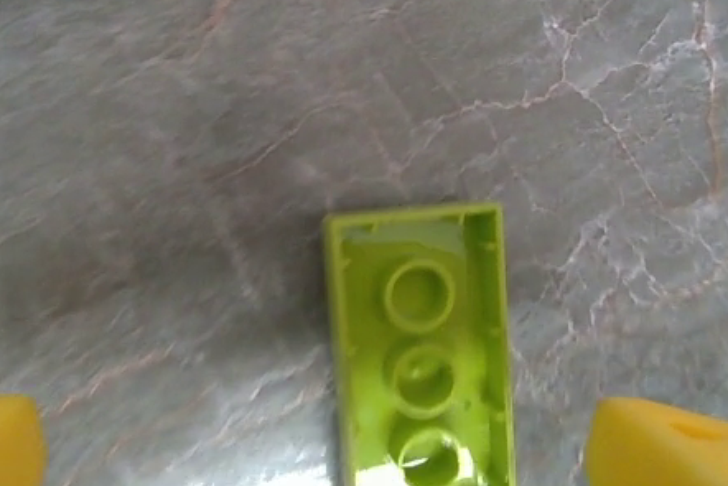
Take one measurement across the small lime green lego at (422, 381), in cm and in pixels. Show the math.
True size: about 3.3 cm
Edge pixels: (338, 389), (507, 375)
Size in pixels = sqrt((507 - 338)^2 + (389 - 375)^2) = 170 px
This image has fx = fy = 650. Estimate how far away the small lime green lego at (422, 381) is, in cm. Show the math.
Depth = focal length * true size / size in pixels = 650 * 3.3 / 170 = 12.6 cm
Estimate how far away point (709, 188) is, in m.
0.138
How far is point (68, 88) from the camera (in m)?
0.119
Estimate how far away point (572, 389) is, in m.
0.137
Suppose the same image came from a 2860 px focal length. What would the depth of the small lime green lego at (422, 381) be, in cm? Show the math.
Depth = focal length * true size / size in pixels = 2860 * 3.3 / 170 = 55.5 cm
